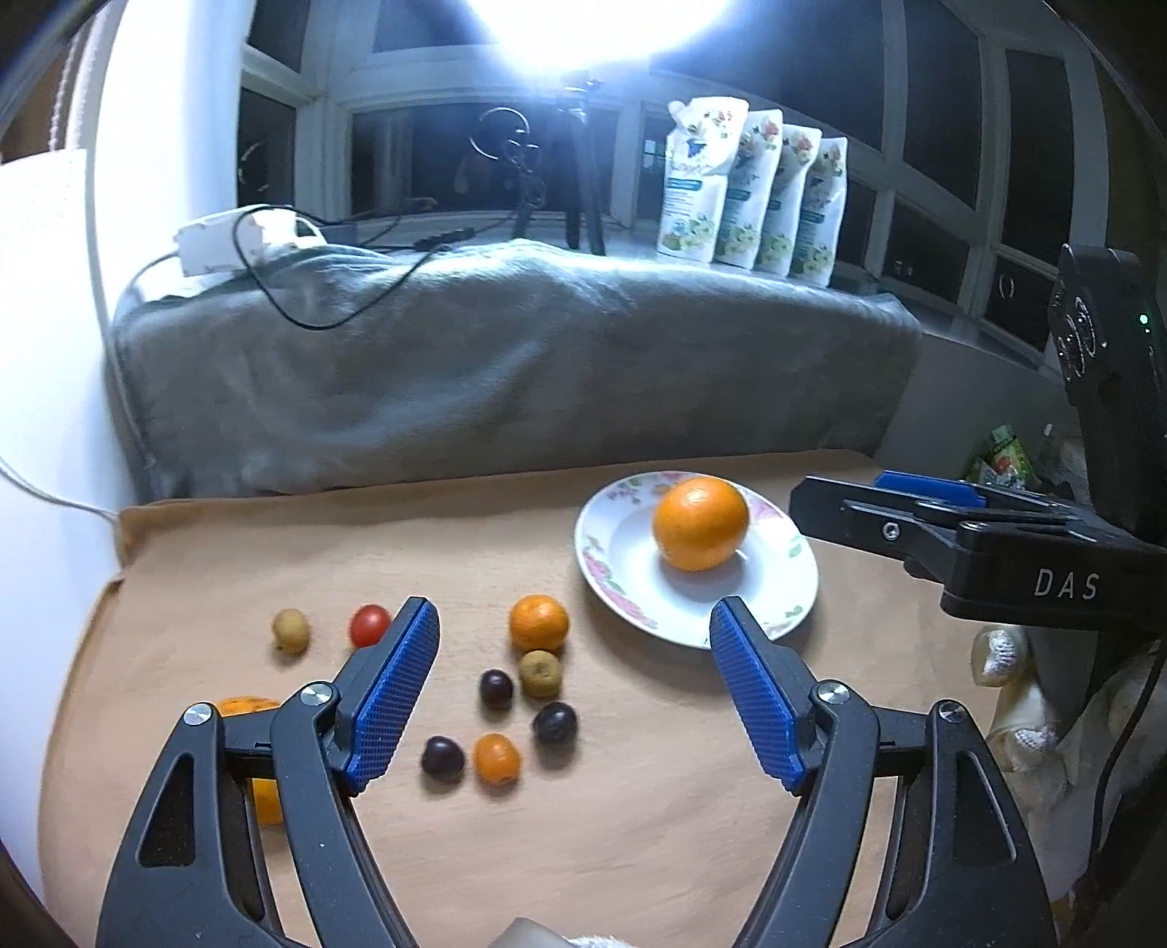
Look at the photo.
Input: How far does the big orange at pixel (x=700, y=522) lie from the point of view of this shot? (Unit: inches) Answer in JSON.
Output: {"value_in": 11.3}
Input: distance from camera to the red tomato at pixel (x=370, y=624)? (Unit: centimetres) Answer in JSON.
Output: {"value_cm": 24.0}
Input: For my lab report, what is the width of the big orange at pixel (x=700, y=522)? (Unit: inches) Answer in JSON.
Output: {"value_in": 2.8}
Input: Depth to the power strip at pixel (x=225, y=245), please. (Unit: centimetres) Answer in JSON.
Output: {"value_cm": 23.3}
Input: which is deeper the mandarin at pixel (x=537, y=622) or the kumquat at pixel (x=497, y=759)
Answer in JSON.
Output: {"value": "mandarin"}
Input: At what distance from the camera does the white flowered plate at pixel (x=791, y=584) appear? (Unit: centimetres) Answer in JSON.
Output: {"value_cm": 29.1}
